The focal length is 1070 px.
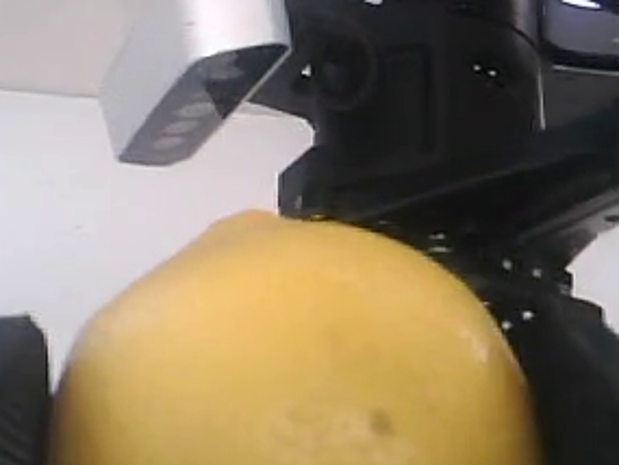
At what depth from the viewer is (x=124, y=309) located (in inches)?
4.48

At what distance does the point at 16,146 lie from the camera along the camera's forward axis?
75.8 cm

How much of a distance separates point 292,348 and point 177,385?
0.011m

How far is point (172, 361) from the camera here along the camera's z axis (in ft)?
0.342

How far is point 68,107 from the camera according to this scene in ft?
2.663

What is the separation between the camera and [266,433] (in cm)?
9.9

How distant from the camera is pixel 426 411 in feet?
0.335

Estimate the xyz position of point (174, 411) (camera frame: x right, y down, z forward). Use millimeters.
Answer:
(-13, 16, 102)

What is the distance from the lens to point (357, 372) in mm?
102

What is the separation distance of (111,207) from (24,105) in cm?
16.7

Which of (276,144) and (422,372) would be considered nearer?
(422,372)

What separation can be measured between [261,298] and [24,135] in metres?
0.698

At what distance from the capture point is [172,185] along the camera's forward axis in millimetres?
723

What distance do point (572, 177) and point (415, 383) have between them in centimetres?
15.4

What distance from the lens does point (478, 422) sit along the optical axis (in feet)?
0.343

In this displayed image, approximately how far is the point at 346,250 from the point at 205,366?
0.021 metres

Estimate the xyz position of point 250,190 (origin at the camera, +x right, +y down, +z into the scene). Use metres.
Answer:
(-0.040, -0.028, 0.720)

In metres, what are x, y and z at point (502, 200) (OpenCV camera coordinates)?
(0.047, -0.008, 0.260)

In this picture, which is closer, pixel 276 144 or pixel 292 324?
pixel 292 324
